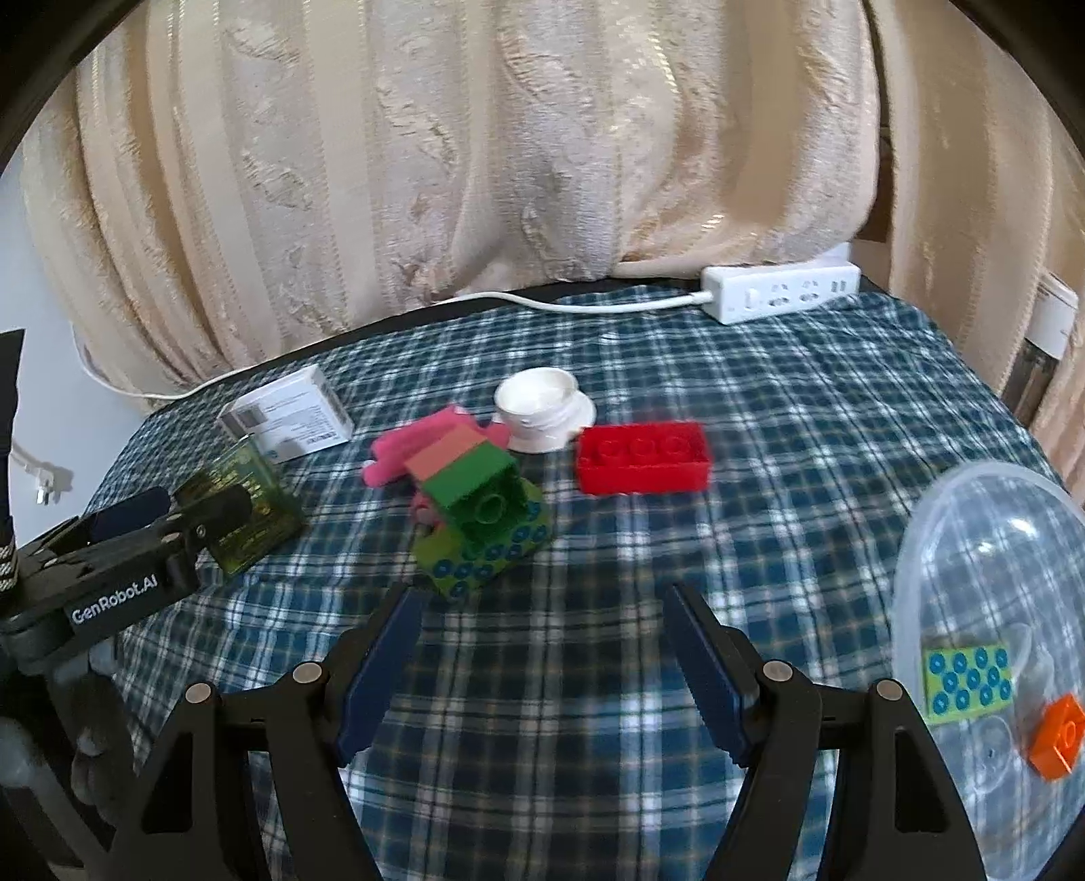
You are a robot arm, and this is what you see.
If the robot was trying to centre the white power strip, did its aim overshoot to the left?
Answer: yes
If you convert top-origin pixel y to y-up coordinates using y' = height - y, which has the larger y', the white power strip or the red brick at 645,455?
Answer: the white power strip
